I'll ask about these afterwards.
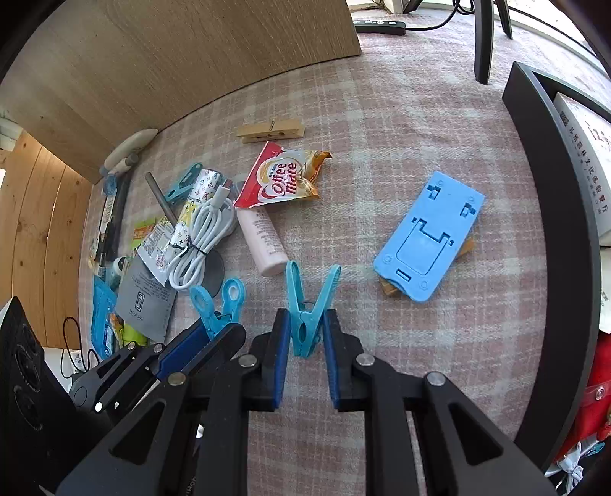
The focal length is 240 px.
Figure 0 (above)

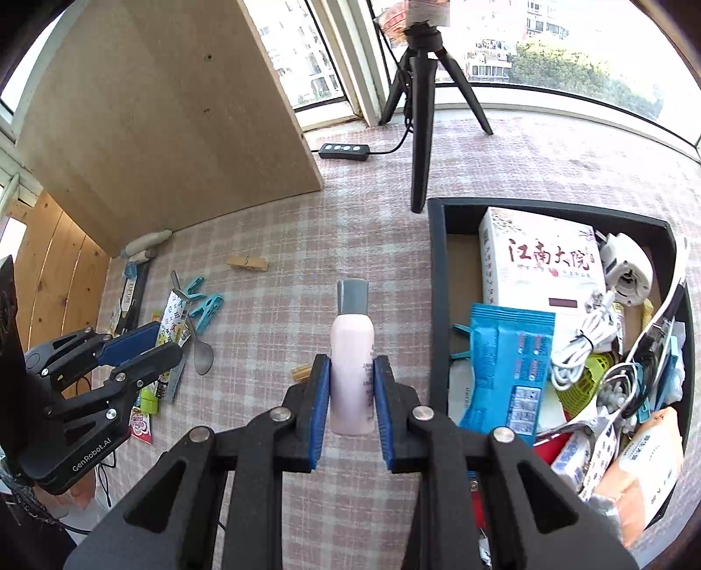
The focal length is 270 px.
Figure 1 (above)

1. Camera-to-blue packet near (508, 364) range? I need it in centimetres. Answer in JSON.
{"estimate_cm": 15.3}
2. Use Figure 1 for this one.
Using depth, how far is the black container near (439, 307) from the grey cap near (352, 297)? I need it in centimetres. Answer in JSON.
{"estimate_cm": 8.7}
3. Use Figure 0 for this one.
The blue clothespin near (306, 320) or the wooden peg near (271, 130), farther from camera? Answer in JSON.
{"estimate": "wooden peg"}
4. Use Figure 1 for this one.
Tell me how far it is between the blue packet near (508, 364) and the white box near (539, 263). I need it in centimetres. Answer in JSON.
{"estimate_cm": 8.7}
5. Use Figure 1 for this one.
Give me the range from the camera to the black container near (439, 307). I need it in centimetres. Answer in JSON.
{"estimate_cm": 18.7}
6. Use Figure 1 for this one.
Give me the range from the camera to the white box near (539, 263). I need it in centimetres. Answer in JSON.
{"estimate_cm": 17.5}
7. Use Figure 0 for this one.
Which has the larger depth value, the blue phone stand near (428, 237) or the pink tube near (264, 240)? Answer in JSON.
{"estimate": "pink tube"}
